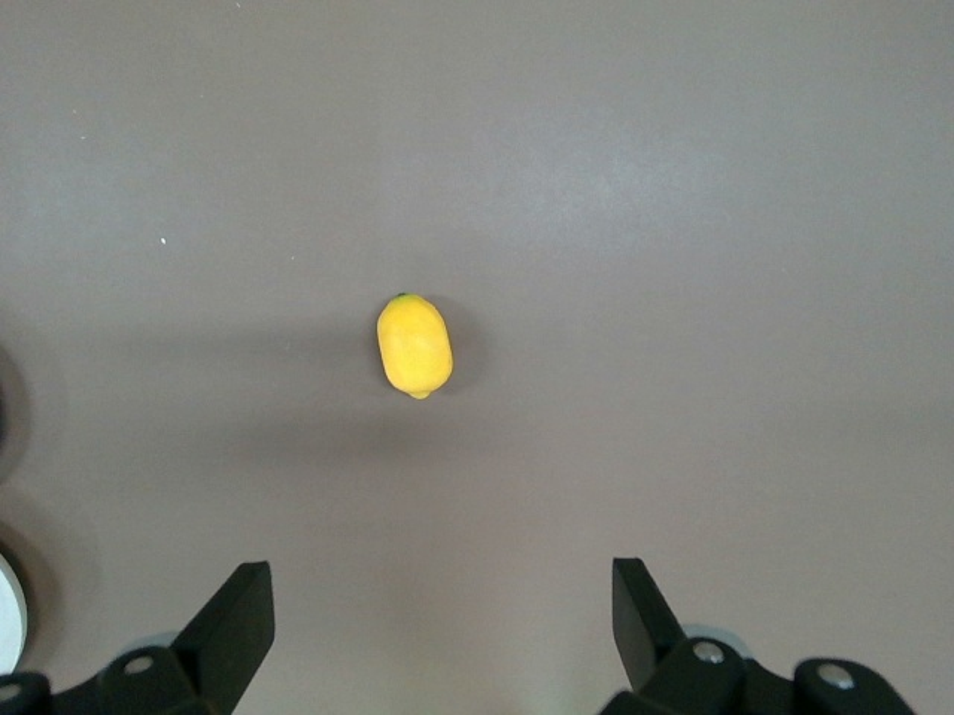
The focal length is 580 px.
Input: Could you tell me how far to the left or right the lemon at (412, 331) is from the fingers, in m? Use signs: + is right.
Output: -0.043
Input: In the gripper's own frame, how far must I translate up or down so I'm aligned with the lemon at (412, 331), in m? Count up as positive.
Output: 0.047
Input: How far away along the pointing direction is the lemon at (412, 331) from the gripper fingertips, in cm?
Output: 32.0
